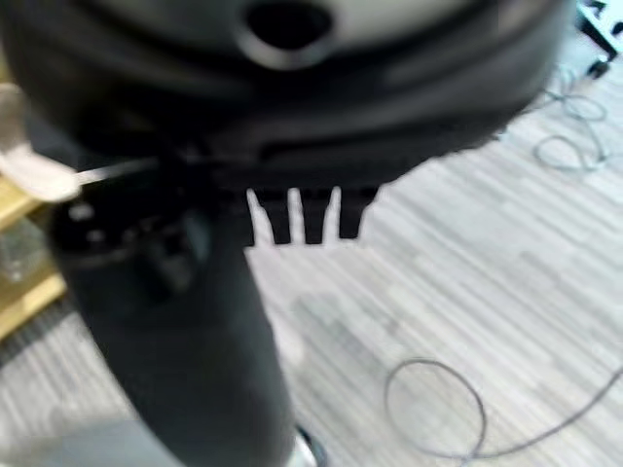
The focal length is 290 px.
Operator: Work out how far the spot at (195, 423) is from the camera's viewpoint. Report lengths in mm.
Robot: about 89 mm
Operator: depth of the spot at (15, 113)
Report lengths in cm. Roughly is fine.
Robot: about 39 cm
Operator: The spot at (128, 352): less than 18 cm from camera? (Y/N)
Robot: Y
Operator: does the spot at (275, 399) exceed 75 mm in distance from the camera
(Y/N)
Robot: Y
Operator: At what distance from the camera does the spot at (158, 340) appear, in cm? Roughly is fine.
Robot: about 7 cm
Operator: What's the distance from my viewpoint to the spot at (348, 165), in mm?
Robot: about 63 mm
